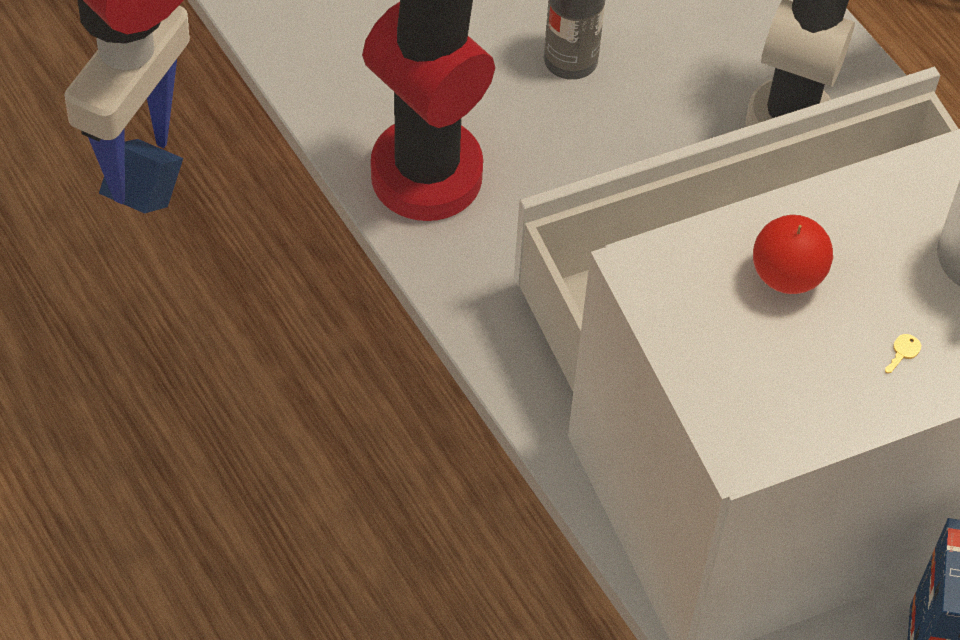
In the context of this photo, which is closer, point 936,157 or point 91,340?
point 936,157

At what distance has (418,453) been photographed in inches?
120.19

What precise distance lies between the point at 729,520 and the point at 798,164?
1.845 feet

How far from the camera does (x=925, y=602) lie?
2026 millimetres

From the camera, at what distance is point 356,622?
291.4 cm

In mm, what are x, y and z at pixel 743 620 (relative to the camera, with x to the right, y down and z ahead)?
(239, 272, 2048)

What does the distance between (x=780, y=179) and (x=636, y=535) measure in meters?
0.435

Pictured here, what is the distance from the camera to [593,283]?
196.6 centimetres

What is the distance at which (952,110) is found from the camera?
3401 millimetres

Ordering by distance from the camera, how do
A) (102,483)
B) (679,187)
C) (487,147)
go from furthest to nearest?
(102,483) → (487,147) → (679,187)

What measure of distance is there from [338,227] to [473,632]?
2.177 ft

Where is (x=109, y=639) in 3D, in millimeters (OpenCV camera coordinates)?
(-474, 409, 2891)

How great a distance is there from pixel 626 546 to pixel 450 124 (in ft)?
1.473

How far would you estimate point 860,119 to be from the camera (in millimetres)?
2277

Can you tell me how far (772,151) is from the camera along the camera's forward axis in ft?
7.393

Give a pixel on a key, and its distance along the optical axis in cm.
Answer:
(904,350), 189.5 cm

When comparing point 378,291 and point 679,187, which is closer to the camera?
point 679,187

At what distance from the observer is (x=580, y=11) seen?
2358 millimetres
